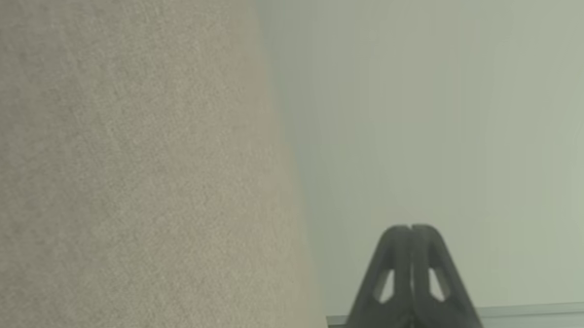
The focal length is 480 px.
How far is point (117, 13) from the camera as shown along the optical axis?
0.25 metres

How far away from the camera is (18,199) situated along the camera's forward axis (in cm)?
18.5

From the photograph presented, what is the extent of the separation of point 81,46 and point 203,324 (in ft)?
0.50

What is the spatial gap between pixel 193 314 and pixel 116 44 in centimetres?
14.0

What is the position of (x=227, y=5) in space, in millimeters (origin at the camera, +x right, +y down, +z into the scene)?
(-45, -116, 387)

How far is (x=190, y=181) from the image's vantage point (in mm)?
289

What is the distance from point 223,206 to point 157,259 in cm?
7.8

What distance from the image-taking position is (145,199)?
24.8cm

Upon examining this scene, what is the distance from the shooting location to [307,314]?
47.9 cm

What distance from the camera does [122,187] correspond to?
0.766 ft

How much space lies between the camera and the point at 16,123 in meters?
0.19

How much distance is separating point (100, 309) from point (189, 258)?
2.66 inches

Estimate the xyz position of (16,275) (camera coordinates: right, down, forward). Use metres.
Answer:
(-0.090, 0.038, 0.181)

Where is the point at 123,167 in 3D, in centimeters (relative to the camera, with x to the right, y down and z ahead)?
(-7.2, 0.3, 23.7)

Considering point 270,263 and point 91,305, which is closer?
point 91,305

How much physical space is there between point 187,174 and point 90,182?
73mm

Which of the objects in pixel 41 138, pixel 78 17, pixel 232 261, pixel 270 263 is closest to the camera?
pixel 41 138

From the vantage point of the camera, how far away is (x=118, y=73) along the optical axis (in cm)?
24.2

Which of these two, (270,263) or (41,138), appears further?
(270,263)

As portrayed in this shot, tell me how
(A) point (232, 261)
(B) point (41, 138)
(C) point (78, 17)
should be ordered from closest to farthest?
(B) point (41, 138) → (C) point (78, 17) → (A) point (232, 261)

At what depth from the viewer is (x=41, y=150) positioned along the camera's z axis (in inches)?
7.73

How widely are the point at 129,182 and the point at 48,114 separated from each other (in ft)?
0.16
